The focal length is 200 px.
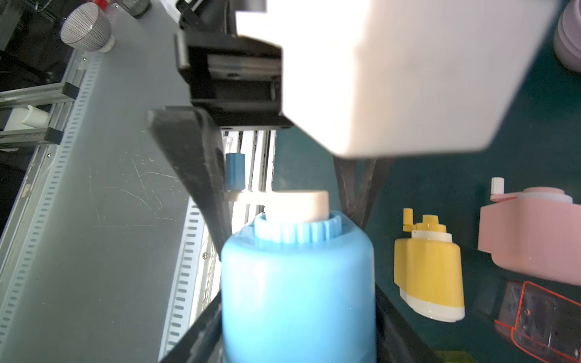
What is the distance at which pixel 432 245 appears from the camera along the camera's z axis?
19.3 centimetres

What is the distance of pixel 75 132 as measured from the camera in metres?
0.468

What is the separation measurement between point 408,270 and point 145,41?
2.254 ft

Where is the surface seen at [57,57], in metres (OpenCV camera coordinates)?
(-0.659, -0.306, 0.562)

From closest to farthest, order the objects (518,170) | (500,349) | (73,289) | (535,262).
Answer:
(535,262) → (500,349) → (518,170) → (73,289)

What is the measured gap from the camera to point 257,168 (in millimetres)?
340

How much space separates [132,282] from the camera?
339 mm

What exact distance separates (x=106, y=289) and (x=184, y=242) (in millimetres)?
157

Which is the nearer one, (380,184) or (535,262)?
(380,184)

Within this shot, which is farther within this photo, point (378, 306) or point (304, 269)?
point (378, 306)

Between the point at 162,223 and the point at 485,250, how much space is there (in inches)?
18.28

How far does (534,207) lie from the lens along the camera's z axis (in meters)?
0.187

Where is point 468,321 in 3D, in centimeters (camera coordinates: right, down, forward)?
(19.7, 15.5, 23.4)

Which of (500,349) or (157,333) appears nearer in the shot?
(500,349)

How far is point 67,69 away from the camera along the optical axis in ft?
1.763

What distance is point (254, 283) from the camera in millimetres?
65

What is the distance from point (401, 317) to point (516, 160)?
1.042 feet

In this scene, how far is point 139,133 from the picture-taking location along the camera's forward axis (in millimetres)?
422

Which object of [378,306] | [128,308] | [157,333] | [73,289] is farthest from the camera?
[73,289]

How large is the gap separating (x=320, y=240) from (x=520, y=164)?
1.117 feet

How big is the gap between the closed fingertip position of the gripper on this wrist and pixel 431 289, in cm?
15.8

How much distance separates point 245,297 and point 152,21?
68.9 centimetres

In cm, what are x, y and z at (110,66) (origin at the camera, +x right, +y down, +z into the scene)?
(-45.9, -25.4, 50.1)

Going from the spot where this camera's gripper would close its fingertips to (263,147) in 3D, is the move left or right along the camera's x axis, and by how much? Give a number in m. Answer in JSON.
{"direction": "left", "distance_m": 0.057}

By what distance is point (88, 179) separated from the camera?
421 mm

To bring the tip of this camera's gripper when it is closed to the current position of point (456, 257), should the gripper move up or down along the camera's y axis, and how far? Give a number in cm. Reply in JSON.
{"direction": "down", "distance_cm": 1.9}

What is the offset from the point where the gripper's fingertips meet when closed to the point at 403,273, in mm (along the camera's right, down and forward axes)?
(111, 43, 118)
